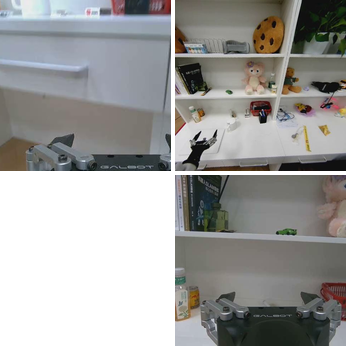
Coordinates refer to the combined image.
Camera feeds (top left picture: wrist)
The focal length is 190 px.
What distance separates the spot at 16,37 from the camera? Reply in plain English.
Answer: The camera sees the spot at 16,37 at a depth of 43 centimetres.
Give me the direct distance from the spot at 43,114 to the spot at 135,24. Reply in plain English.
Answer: A straight line from the spot at 43,114 to the spot at 135,24 would be 90 centimetres long.
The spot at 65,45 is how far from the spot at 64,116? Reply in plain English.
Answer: A string stretched from the spot at 64,116 to the spot at 65,45 would measure 72 centimetres.
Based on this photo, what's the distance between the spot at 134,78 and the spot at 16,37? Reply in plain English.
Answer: The distance from the spot at 134,78 to the spot at 16,37 is 26 centimetres.
